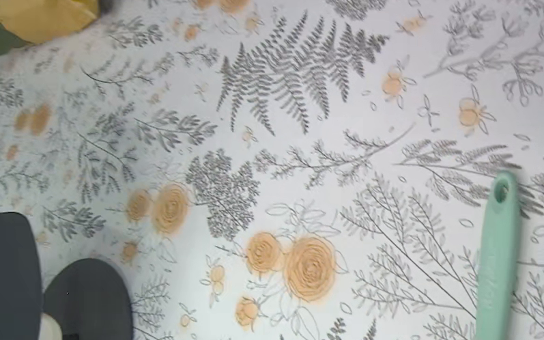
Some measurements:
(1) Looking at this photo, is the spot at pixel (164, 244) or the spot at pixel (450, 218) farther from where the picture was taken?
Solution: the spot at pixel (164, 244)
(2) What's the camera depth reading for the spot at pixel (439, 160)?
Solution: approx. 281 mm
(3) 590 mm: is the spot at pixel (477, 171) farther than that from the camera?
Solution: no
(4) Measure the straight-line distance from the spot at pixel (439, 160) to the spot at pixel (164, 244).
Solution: approx. 234 mm
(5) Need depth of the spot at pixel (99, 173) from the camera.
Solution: approx. 469 mm
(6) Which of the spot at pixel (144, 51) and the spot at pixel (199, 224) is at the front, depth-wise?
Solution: the spot at pixel (199, 224)
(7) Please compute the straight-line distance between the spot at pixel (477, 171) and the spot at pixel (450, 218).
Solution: approx. 31 mm
